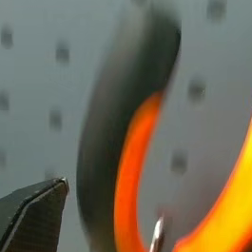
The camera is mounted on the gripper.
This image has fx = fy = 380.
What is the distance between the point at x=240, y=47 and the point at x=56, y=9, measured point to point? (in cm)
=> 6.4 cm
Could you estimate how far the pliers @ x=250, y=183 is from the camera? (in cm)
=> 9.9 cm
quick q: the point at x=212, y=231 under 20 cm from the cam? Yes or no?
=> yes
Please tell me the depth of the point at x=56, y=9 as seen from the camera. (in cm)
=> 13.3 cm
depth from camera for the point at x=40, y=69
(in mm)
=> 140 mm
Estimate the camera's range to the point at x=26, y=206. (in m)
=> 0.079 m
